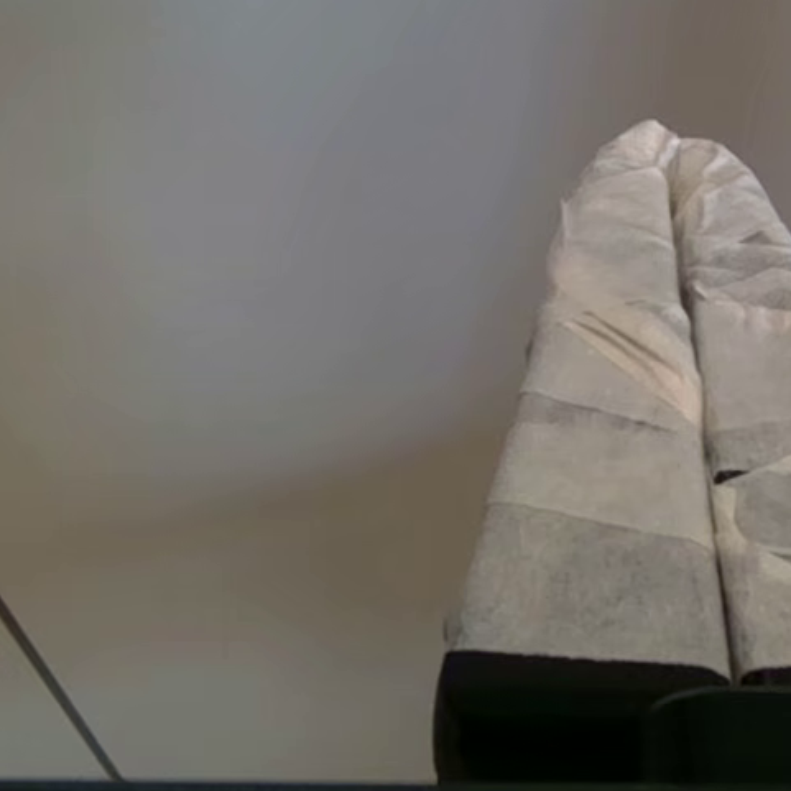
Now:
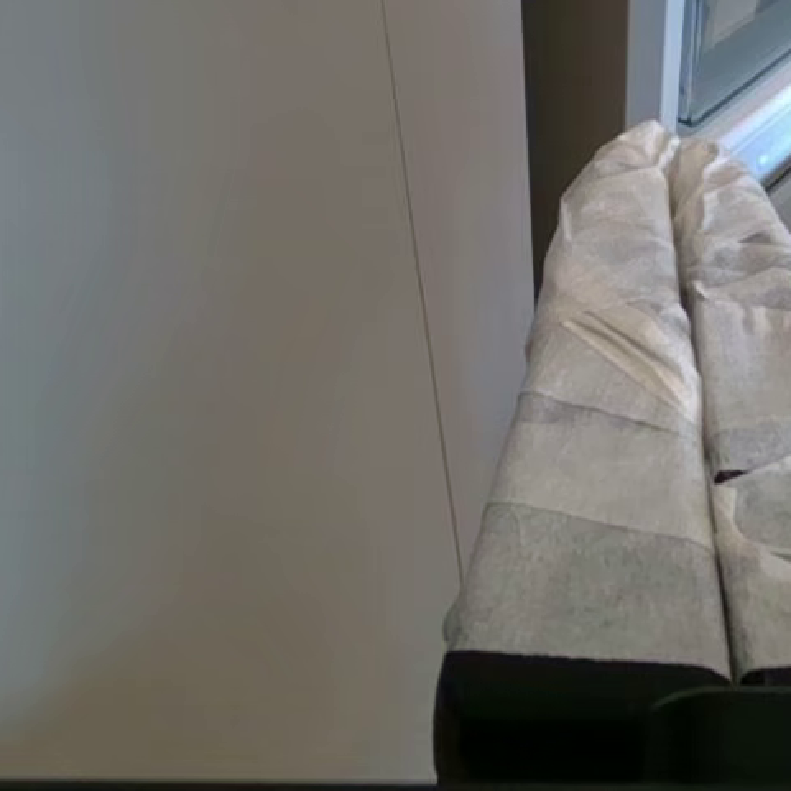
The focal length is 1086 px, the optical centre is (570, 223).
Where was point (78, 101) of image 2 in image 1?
out of view
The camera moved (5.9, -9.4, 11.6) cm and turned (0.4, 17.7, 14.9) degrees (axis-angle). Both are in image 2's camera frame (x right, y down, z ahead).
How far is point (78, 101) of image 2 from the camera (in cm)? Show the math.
Same point in image 1: out of view, so can't triangulate
Depth ≈ 28.9 cm
